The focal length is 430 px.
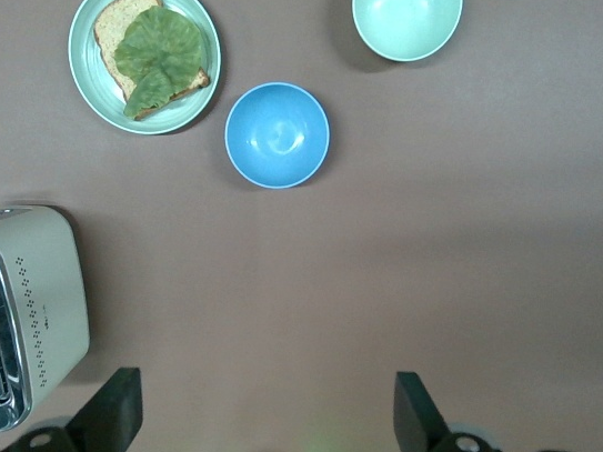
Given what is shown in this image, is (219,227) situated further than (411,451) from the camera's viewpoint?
Yes

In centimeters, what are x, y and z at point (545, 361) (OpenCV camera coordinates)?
(39.3, 21.8, 68.8)

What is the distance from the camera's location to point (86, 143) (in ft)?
1.992

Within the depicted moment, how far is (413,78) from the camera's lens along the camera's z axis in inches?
23.60

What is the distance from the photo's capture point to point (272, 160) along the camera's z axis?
608 mm

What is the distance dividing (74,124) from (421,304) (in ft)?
1.883

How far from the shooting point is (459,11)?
0.536 meters

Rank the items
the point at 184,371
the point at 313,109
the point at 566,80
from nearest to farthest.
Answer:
the point at 313,109
the point at 566,80
the point at 184,371

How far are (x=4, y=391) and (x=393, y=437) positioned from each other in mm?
571

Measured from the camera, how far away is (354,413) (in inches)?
27.60

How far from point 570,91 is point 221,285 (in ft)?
1.883

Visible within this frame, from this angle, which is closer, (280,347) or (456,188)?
(456,188)

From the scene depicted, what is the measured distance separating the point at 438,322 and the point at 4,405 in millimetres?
596

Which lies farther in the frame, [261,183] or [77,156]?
[77,156]

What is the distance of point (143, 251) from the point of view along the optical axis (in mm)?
640

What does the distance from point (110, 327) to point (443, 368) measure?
53.2cm

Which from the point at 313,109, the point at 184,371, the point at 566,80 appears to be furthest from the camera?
the point at 184,371

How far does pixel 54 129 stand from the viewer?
23.71 inches

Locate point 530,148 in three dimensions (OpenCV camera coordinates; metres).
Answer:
(0.329, -0.112, 0.621)

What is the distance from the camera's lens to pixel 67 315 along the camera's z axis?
58.2cm

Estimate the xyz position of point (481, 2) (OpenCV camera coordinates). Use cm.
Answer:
(24.2, -30.0, 58.1)

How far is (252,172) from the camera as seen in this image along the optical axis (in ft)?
1.915

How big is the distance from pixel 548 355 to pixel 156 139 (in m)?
0.691
